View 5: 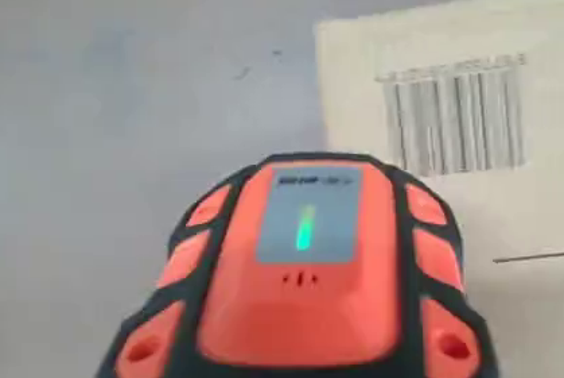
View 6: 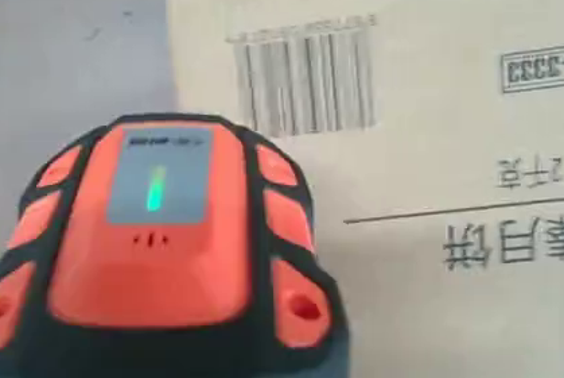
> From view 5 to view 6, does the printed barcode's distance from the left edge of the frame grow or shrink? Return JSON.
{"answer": "shrink"}
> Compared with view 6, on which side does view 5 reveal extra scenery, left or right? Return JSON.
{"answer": "left"}
